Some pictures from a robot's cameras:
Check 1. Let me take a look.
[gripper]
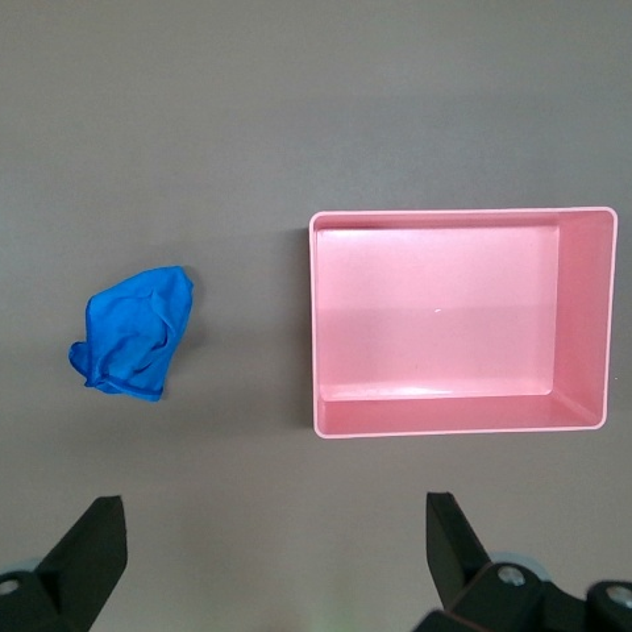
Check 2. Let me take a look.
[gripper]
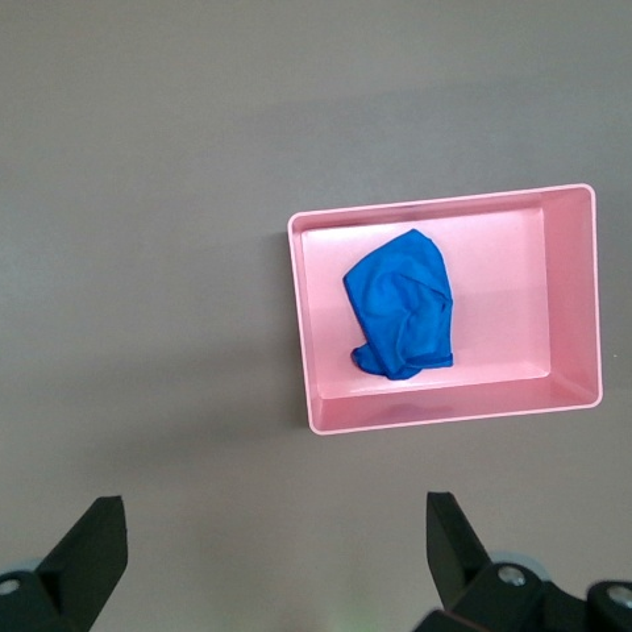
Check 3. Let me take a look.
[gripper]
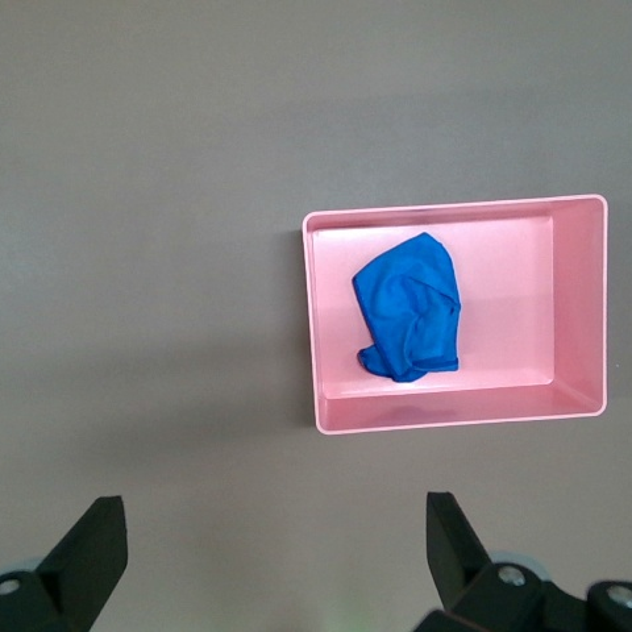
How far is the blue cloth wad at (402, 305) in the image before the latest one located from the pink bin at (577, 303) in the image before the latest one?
approx. 195 mm
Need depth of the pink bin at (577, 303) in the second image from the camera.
approx. 568 mm
